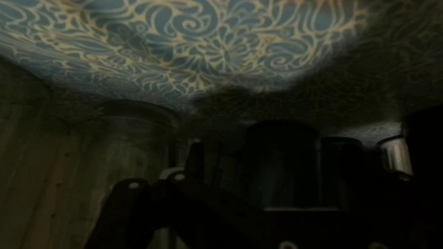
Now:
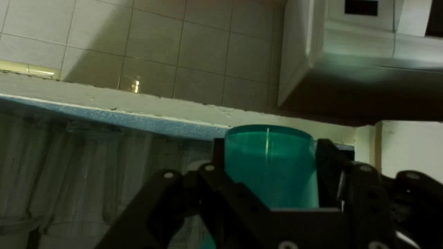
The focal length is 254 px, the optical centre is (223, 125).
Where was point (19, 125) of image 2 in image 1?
out of view
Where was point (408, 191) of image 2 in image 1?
on the gripper
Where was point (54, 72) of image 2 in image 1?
out of view
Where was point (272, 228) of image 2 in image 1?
on the gripper
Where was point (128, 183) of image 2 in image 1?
out of view
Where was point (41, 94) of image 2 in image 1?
out of view
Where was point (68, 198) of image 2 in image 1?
out of view
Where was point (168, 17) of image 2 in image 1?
out of view
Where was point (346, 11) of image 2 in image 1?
out of view
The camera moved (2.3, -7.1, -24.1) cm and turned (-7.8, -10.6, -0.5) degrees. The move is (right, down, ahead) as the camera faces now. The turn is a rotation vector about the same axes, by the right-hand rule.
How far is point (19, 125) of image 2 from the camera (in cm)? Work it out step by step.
In image 1: out of view, so can't triangulate
Estimated depth ~ 35.1 cm
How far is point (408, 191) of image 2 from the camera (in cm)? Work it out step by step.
In image 1: it moves with the camera, so can't triangulate
Estimated depth ~ 11.1 cm
